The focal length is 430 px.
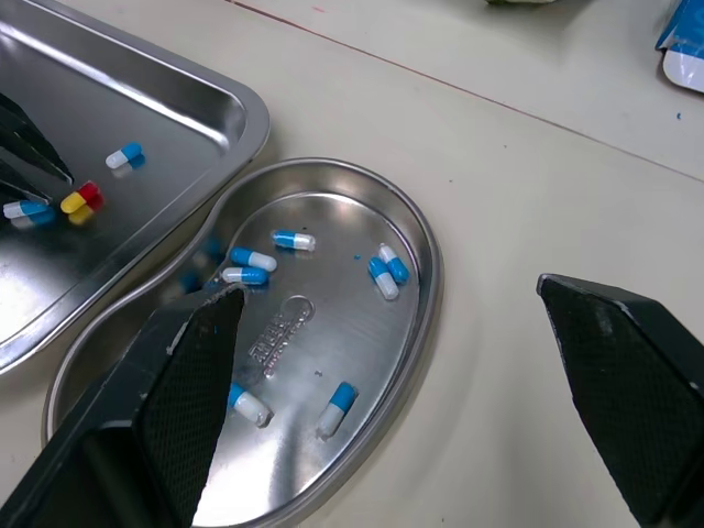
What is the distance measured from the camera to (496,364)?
6.90 inches

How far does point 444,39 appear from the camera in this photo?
0.318 m

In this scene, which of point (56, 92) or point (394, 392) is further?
point (56, 92)

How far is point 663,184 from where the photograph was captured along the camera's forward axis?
24.0 cm

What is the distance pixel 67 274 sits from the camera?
19.7 cm

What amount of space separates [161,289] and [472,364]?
0.132 metres

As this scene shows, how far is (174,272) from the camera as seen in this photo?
180 millimetres

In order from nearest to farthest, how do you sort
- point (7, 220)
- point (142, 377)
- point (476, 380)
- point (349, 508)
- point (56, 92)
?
1. point (142, 377)
2. point (349, 508)
3. point (476, 380)
4. point (7, 220)
5. point (56, 92)

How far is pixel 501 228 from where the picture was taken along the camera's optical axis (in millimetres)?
216

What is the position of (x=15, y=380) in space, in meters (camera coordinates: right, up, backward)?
(-0.130, -0.044, -0.162)

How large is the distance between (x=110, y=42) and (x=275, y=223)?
184mm

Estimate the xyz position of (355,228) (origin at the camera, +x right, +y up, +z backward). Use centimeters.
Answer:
(0.1, 1.8, -21.0)

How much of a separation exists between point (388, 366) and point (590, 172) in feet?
0.551

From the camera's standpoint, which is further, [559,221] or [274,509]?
[559,221]

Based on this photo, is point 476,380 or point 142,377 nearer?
point 142,377

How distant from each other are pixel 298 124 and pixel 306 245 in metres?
0.090

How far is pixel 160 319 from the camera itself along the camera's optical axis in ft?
0.242

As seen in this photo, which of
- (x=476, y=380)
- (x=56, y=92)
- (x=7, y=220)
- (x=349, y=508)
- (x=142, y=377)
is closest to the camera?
(x=142, y=377)

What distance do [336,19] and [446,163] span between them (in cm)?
17.1

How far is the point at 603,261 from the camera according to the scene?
0.207m

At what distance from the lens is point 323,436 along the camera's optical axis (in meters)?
0.158

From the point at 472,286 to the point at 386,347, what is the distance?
0.050 meters

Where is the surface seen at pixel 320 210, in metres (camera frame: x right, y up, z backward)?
(-0.017, 0.027, -0.215)
